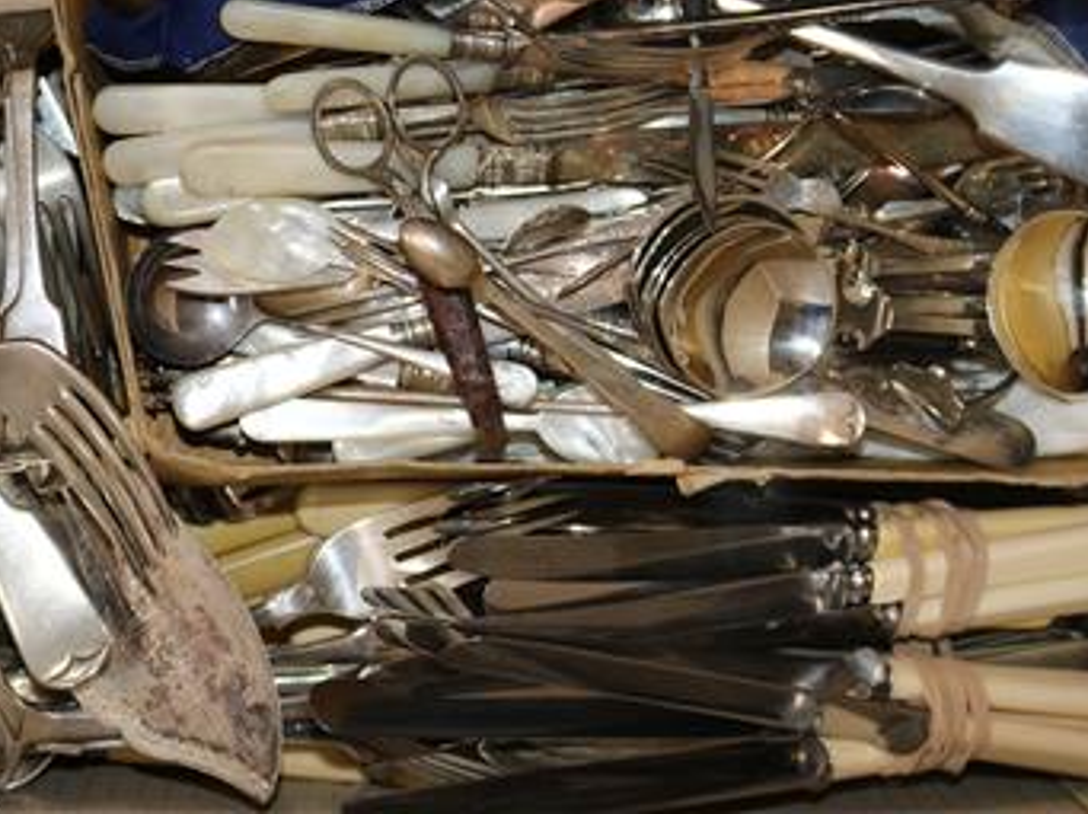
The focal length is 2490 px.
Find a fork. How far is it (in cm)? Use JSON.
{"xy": [11, 27], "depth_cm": 80.3}
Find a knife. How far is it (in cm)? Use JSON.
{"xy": [783, 547], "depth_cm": 77.7}
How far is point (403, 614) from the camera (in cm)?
79.4
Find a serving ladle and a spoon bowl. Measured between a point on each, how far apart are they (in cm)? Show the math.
Serving ladle: pixel (1070, 301), depth ≈ 78.1 cm
Spoon bowl: pixel (180, 314), depth ≈ 80.1 cm
Difference across the image ≈ 28.1 cm
Depth difference = 80.1 - 78.1 = 2.0 cm
Total distance = √(difference across the image² + depth difference²) = √(28.1² + 2.0²) = 28.2 cm
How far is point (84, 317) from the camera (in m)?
0.816
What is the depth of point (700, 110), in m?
0.778
